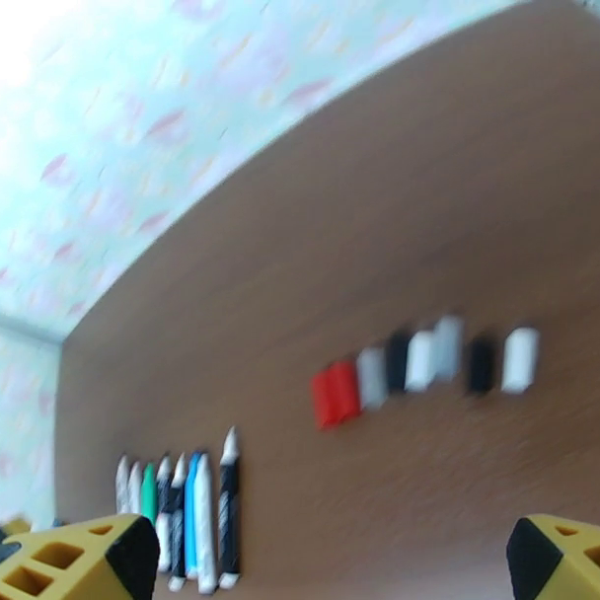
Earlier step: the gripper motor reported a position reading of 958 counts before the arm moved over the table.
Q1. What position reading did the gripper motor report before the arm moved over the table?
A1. 958 counts

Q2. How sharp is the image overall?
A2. Rather blurry

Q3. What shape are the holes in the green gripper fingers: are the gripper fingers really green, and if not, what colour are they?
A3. Yellow

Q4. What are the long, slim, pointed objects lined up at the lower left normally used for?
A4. They are normally used for writing or drawing.

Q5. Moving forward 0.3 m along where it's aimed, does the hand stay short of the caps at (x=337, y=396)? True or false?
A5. False

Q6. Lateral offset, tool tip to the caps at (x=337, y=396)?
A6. Left 0.007 m

